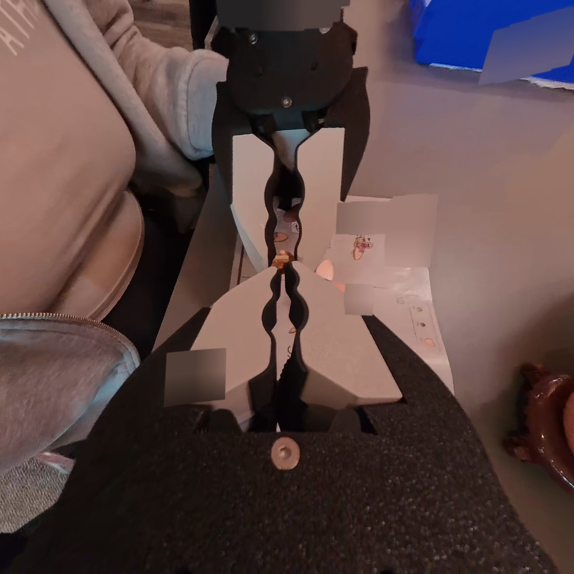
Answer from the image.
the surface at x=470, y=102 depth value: 307 mm
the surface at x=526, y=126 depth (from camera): 297 mm
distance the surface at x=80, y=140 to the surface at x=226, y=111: 128 mm
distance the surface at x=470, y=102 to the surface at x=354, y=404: 420 mm
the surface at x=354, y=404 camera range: 63 mm
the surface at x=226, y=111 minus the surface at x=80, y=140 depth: -38 mm
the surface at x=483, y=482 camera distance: 49 mm
